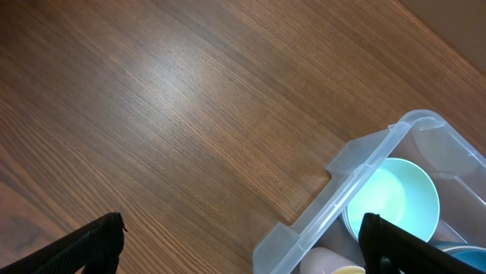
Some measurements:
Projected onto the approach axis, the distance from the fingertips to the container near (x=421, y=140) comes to 6.9 inches.
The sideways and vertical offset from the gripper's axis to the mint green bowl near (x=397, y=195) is 8.5 inches right and 6.0 inches down.
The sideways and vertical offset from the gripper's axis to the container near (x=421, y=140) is 7.9 inches right and 2.0 inches down.
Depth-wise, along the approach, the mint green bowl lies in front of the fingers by 8.0 inches.
